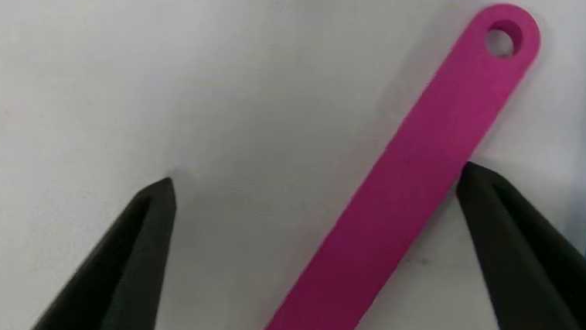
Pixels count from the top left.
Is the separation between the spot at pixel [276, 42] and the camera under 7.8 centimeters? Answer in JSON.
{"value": false}
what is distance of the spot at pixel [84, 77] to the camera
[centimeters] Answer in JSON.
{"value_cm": 13.2}
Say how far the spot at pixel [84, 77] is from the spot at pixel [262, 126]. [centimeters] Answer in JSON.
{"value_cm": 4.9}
